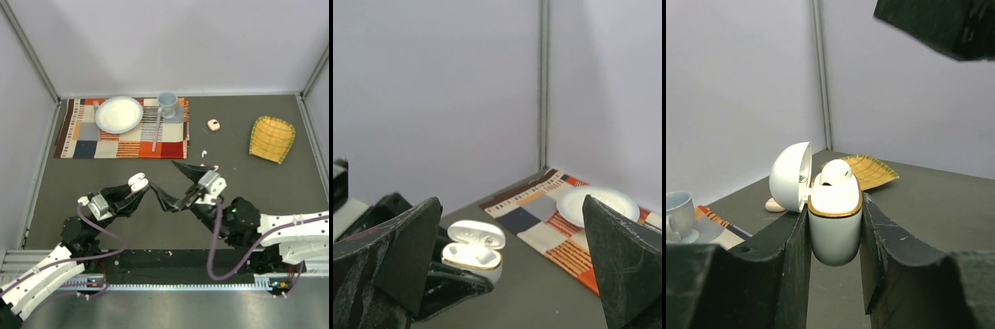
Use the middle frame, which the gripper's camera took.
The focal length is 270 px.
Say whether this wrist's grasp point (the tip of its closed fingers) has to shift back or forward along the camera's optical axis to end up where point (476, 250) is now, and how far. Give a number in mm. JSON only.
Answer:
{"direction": "forward", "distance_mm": 87}

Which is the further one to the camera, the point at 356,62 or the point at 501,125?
the point at 501,125

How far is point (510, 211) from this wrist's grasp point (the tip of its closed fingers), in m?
0.62

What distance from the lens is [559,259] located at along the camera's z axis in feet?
1.88

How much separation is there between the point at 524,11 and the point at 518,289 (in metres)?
0.74

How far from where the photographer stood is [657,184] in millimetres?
702

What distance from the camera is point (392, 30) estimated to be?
0.59 m

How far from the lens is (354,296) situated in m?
0.07

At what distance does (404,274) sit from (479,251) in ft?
0.45

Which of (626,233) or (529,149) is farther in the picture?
(529,149)

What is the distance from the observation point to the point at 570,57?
31.63 inches

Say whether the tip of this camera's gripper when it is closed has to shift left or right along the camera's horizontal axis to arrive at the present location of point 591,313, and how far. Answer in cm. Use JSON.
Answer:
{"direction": "right", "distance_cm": 16.0}

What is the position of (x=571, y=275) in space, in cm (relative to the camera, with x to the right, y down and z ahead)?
(15.2, 22.9, 53.8)

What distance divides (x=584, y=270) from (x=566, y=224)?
0.16m

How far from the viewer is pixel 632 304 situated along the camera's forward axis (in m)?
0.09

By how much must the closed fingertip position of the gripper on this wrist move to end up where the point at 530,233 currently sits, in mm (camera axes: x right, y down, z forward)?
(74, 152, 516)

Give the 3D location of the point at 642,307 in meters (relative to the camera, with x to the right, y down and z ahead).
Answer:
(0.044, 0.044, 0.078)

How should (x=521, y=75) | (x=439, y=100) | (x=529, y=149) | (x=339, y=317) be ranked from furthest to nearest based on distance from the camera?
1. (x=529, y=149)
2. (x=521, y=75)
3. (x=439, y=100)
4. (x=339, y=317)

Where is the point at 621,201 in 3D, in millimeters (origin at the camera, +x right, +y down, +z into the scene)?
(339, 101, 710)

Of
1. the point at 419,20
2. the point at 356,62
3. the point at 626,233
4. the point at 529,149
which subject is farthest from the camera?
the point at 529,149

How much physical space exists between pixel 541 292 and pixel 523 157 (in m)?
0.53

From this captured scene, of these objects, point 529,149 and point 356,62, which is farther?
point 529,149

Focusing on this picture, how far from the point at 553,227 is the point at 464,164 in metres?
0.32

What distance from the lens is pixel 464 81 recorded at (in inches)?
28.86

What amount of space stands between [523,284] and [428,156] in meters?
0.41

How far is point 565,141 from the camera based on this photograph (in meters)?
0.92

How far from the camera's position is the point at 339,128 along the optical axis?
1.940 ft
